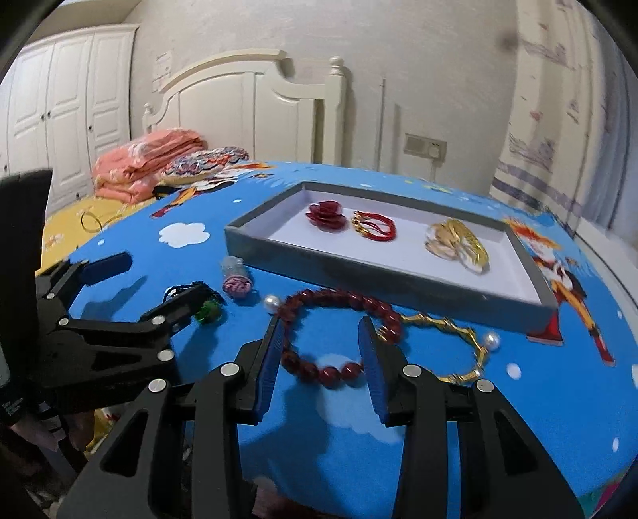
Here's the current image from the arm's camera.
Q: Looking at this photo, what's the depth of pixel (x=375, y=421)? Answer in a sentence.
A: It's about 10.5 centimetres away.
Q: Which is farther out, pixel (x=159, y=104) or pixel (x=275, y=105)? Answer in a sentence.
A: The farther one is pixel (x=159, y=104).
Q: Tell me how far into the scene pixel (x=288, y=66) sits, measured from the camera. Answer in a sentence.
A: That's 86.7 centimetres.
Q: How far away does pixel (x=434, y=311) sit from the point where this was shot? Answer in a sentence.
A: I'd estimate 16.7 centimetres.
